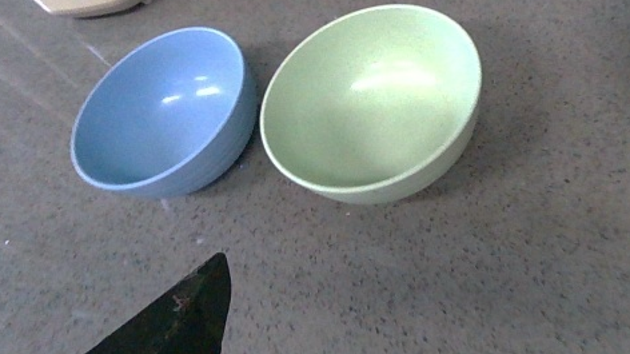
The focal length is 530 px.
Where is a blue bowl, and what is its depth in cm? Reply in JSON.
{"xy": [164, 111], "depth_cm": 40.3}
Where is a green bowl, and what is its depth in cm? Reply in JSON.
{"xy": [371, 103], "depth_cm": 35.4}
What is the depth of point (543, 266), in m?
0.274
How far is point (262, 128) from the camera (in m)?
0.307
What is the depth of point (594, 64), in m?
0.332
